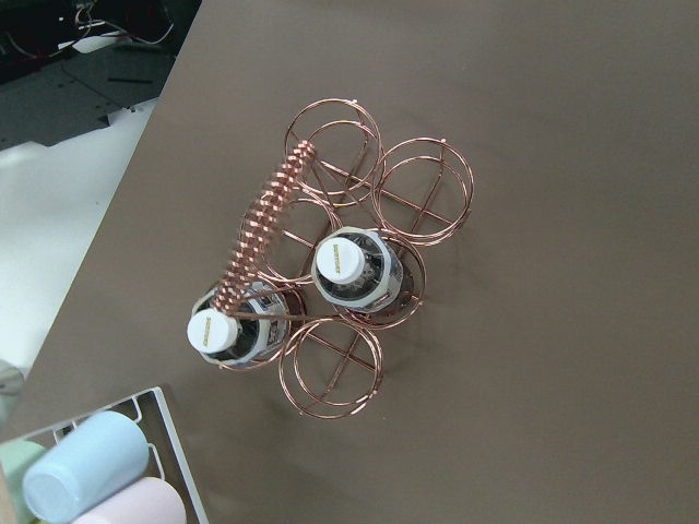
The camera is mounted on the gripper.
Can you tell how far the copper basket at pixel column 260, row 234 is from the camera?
The camera sees the copper basket at pixel column 260, row 234 at a depth of 37.9 cm.
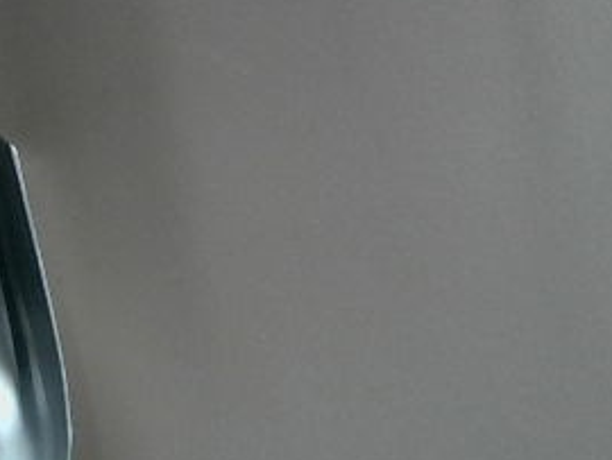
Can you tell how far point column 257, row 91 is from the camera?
The camera sees point column 257, row 91 at a depth of 33.1 cm.
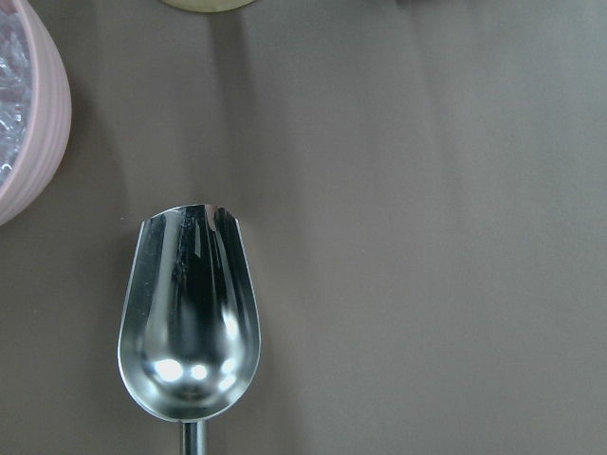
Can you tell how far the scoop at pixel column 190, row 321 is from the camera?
The camera sees the scoop at pixel column 190, row 321 at a depth of 30.5 cm.
